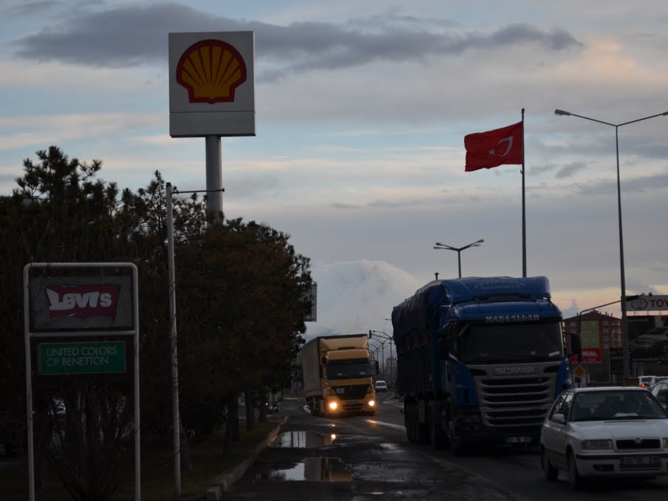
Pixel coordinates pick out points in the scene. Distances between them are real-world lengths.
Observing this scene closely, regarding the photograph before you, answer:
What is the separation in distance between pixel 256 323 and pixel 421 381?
5.92 metres

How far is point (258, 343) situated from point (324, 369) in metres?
32.4

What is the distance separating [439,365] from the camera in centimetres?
2795

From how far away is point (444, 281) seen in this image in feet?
91.2

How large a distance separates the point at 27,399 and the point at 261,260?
12951 millimetres

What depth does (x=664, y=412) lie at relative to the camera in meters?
17.7

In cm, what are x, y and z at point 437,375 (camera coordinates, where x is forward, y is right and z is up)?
(2807, 258, -312)

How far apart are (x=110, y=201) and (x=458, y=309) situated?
8.54m

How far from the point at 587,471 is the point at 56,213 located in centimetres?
977

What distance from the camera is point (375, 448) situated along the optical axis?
30945mm

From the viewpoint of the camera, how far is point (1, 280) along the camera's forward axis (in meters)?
15.8

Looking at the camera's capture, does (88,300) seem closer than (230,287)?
Yes

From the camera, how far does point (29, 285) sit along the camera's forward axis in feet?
49.1

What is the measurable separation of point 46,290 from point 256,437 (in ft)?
83.9

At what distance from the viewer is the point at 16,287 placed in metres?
15.6

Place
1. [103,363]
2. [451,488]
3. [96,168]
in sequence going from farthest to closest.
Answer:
1. [96,168]
2. [451,488]
3. [103,363]

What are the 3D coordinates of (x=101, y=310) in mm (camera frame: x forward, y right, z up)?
(15244, -3153, -817)

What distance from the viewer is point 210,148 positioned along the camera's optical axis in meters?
41.6

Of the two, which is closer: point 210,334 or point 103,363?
point 103,363

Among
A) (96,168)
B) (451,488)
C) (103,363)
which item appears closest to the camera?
(103,363)

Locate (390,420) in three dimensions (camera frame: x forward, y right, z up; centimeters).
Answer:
(5460, 275, -830)

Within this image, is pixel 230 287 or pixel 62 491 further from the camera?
pixel 230 287

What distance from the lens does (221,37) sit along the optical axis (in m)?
42.1
